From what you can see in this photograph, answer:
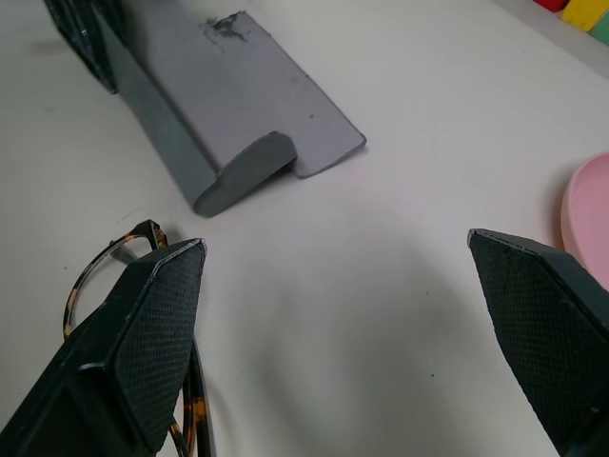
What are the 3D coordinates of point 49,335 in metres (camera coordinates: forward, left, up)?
(0.146, 0.099, -0.042)

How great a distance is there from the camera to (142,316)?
6.5 centimetres

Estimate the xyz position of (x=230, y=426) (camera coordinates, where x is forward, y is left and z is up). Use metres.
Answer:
(0.140, 0.026, -0.074)

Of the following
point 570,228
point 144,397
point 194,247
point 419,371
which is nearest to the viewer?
point 144,397

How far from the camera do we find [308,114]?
25.0cm

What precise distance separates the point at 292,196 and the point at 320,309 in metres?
0.067

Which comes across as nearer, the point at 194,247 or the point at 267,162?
the point at 194,247

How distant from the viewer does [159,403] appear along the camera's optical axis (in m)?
0.070

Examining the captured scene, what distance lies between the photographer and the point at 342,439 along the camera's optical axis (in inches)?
5.68

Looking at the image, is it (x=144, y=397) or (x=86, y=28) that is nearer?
(x=144, y=397)

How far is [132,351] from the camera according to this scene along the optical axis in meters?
0.062

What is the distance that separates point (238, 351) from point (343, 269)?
0.064 m

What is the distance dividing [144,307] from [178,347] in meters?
0.019

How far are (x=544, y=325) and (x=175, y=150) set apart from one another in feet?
0.540

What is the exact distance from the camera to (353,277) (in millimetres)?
185

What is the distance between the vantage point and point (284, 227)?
0.195m

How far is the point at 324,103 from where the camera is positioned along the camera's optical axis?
260 millimetres

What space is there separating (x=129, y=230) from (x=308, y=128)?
0.126m

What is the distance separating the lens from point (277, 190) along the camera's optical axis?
0.208 m

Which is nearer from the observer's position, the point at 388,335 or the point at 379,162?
the point at 388,335

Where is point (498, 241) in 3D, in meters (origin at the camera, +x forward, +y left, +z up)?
(0.088, -0.046, -0.003)

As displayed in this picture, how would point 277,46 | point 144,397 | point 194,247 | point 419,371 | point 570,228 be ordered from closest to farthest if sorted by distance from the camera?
point 144,397 < point 194,247 < point 419,371 < point 570,228 < point 277,46
